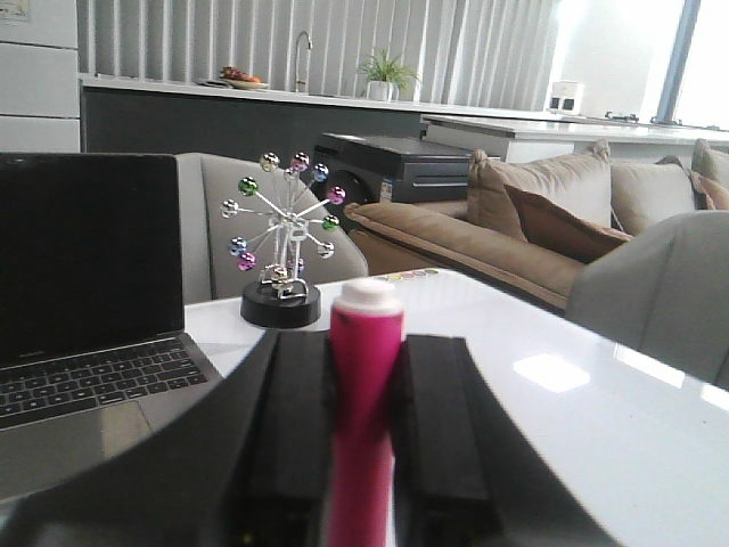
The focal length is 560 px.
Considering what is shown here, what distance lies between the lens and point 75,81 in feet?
8.53

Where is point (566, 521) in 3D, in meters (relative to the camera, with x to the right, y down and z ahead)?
(0.024, 0.033, 0.067)

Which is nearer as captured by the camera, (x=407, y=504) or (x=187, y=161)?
(x=407, y=504)

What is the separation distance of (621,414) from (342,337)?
22.95 inches

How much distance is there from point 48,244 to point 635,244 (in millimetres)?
933

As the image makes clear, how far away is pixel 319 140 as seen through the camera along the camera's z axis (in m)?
2.31

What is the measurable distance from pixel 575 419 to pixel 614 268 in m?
0.51

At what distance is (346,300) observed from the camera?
10.7 cm

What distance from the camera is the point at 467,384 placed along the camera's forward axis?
95mm

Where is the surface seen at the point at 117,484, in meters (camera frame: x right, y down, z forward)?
(-0.029, 0.028, 0.067)

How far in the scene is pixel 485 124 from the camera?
7.519 feet

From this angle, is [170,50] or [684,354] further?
[170,50]

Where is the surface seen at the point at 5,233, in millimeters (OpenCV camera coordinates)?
(-342, -14, 535)

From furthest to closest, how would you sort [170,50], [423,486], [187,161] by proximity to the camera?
[170,50] → [187,161] → [423,486]

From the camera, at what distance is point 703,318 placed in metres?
0.95

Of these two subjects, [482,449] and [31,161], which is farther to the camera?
[31,161]

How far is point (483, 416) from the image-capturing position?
87 millimetres

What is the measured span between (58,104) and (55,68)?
6.12 inches

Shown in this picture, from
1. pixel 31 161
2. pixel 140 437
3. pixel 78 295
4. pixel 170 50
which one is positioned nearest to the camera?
pixel 140 437

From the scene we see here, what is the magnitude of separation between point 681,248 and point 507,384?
55.8cm

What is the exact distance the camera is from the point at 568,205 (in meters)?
1.96

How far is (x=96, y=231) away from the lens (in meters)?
0.58

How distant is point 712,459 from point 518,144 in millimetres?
1801
